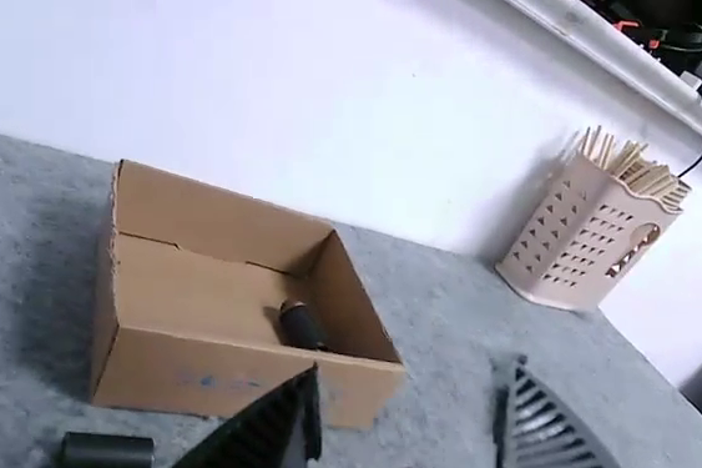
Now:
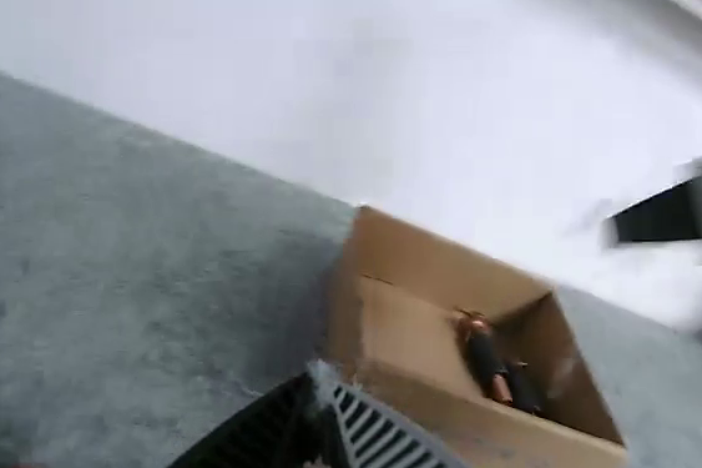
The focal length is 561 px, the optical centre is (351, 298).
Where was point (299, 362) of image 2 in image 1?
[56, 342]
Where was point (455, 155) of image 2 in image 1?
[227, 104]
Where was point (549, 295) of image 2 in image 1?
[332, 233]
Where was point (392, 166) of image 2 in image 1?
[160, 119]
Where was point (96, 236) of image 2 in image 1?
out of view
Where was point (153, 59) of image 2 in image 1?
out of view
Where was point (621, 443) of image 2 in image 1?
[399, 361]
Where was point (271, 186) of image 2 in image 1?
[17, 151]
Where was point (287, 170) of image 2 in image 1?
[36, 131]
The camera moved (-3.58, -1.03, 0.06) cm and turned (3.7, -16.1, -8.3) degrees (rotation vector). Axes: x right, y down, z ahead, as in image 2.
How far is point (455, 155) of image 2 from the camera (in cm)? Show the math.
Same point in image 1: (227, 104)
Lens distortion: small
With the camera's turn undone = (227, 104) rotated by (-3.7, 16.1, 8.3) degrees = (413, 142)
Disparity in x = 413 - 455 = -42 px
Pixels from centre = 413 - 351 = 62 px
Depth = (focal length · move right - pixels from centre · move ahead) / disparity = (561 · (-3.58) - 62 · 0.06) / (-42) = (-2008.38 - 3.72) / (-42) = -2012.1 / (-42) = 47.9 cm
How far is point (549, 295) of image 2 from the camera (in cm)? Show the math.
Same point in image 1: (332, 233)
Lens distortion: small
With the camera's turn undone = (332, 233) rotated by (-3.7, 16.1, 8.3) degrees = (499, 278)
Disparity in x = 499 - 549 = -50 px
Pixels from centre = 499 - 351 = 148 px
Depth = (focal length · move right - pixels from centre · move ahead) / disparity = (561 · (-3.58) - 148 · 0.06) / (-50) = (-2008.38 - 8.88) / (-50) = -2017.26 / (-50) = 40.3 cm
